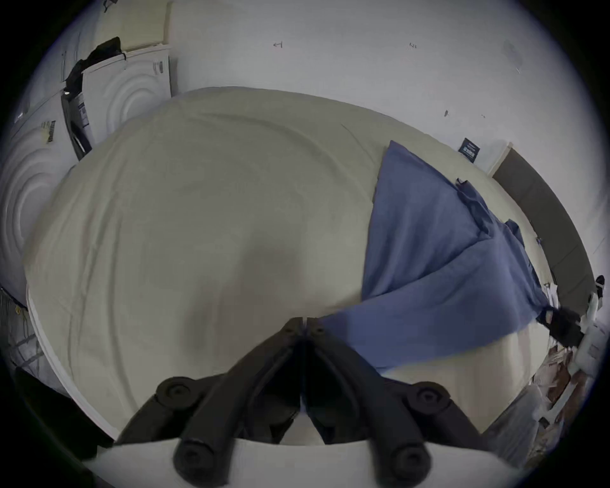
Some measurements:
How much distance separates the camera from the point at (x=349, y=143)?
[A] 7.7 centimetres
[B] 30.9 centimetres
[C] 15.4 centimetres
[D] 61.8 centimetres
[B]

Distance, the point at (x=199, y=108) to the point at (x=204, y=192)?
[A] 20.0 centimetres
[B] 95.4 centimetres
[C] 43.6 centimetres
[C]

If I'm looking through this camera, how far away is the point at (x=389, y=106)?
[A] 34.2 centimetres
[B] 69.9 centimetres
[B]

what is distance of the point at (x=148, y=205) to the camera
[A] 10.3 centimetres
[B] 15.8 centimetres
[B]

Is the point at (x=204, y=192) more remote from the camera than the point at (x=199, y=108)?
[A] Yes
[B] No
[B]

